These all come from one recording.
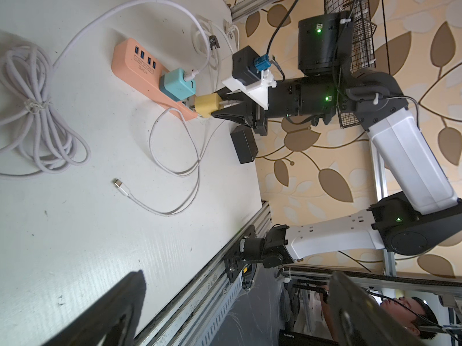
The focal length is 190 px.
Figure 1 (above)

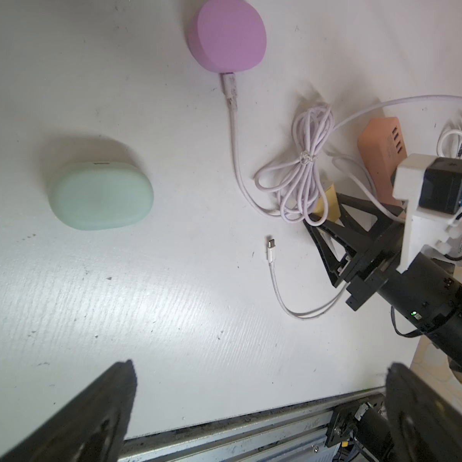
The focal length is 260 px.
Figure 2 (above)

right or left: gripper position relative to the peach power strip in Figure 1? Right.
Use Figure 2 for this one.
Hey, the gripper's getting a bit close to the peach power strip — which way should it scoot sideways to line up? Right.
